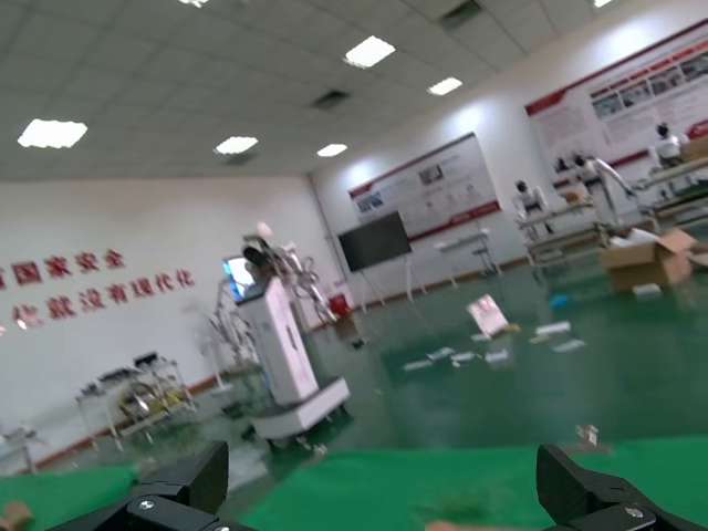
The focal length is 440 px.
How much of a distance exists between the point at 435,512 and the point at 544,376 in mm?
2410

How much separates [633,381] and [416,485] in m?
2.155

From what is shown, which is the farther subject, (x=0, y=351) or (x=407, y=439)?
(x=0, y=351)

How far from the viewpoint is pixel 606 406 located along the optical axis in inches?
84.33

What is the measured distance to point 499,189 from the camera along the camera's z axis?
7363 mm

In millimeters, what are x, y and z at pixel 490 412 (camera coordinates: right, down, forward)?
(778, 834, 2504)

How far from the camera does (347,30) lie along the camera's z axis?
487.5 cm

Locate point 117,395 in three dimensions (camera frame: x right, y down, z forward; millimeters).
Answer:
(-2932, 1563, 5283)

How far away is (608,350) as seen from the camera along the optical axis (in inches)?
109.31

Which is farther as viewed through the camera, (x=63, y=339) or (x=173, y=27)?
(x=63, y=339)

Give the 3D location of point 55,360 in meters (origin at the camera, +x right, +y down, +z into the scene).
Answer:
(-3.647, 1.114, 5.203)

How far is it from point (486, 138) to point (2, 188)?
704.3 centimetres

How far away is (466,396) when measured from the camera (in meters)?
2.852

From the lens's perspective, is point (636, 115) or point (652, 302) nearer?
point (652, 302)

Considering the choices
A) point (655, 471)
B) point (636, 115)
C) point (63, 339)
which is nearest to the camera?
point (655, 471)

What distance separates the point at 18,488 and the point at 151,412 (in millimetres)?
3910

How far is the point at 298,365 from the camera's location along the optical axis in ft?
10.392

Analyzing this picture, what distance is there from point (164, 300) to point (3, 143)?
2.777 metres

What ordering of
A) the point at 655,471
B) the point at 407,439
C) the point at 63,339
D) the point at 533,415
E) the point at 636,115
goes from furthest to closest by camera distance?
the point at 636,115 → the point at 63,339 → the point at 407,439 → the point at 533,415 → the point at 655,471

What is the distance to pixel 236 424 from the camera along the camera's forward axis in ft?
13.372

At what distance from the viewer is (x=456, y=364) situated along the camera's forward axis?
3.550 m

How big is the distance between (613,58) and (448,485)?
769.9cm

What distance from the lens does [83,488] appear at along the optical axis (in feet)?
4.206
